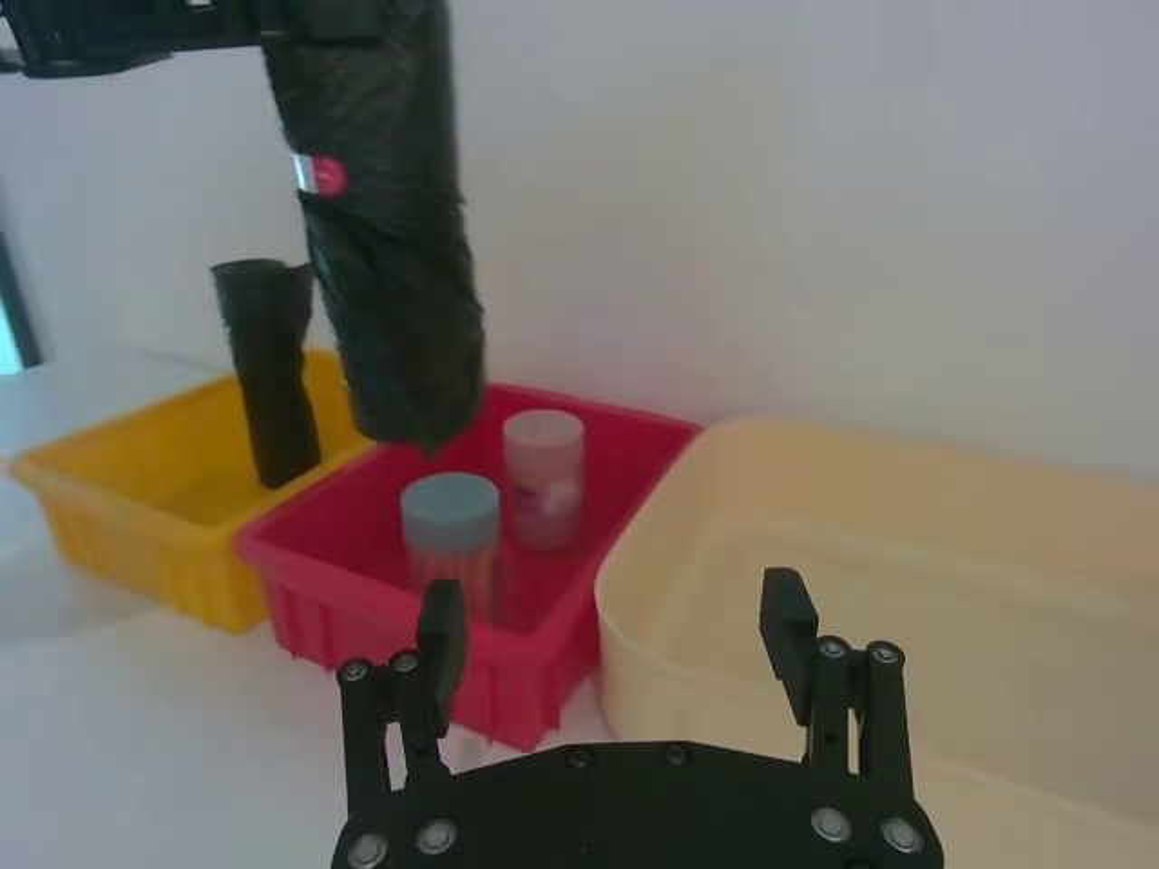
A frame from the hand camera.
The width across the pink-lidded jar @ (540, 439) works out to 4.8 centimetres.
